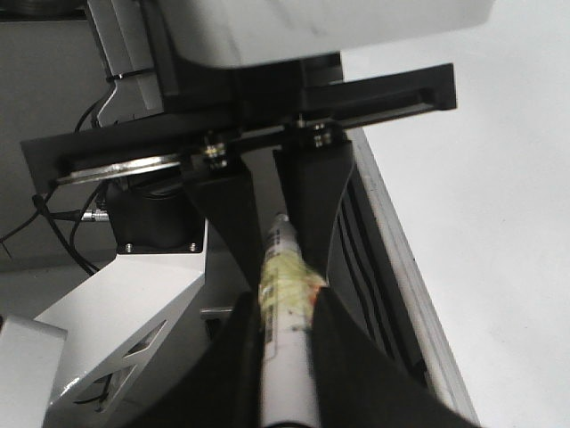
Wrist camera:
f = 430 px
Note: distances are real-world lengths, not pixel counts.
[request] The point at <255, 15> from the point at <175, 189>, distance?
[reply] From the point at <255, 15> to the point at <175, 189> it is 15.1 in.
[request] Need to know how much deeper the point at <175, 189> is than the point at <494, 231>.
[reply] The point at <175, 189> sits deeper in the scene than the point at <494, 231>, by 3.6 in.
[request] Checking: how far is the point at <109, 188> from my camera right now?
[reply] The depth of the point at <109, 188> is 17.2 in.
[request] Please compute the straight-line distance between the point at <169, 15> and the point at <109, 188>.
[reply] The distance from the point at <169, 15> to the point at <109, 188> is 14.9 in.
